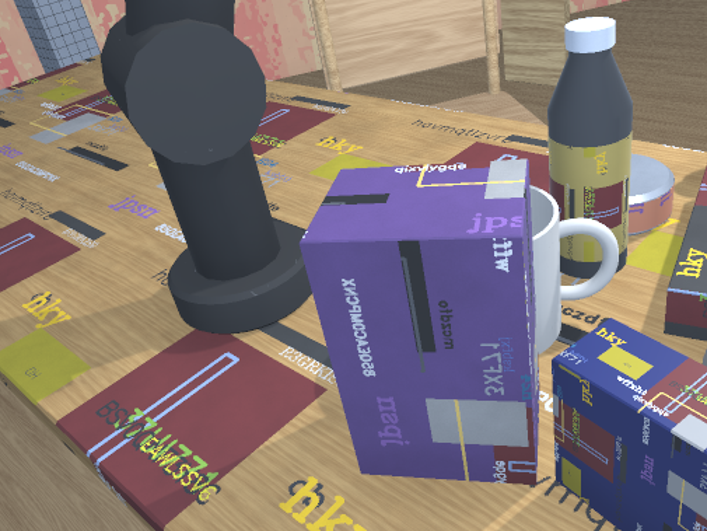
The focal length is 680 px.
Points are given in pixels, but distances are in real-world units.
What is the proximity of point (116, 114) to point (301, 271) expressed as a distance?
2.097 ft

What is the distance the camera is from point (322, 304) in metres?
0.32

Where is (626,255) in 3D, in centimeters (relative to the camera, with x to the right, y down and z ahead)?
(20.1, -0.7, 49.4)

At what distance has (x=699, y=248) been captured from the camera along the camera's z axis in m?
0.43

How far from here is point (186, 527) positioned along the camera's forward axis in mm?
375

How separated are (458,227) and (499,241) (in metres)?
0.02

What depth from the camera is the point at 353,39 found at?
1543mm

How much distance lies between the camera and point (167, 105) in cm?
42.1

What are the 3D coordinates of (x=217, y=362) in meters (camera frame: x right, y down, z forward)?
(-0.096, 0.069, 0.490)

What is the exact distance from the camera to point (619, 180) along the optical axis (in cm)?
44.9

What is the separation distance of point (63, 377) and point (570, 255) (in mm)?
379

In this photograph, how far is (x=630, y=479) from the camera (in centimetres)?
29.7

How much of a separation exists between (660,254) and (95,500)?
1291 millimetres

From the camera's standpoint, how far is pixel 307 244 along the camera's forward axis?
29.9cm

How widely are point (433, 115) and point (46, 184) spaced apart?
470 mm

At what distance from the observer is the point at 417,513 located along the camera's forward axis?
0.35 m

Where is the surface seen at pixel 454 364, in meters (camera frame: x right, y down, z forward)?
(0.047, 0.047, 0.318)
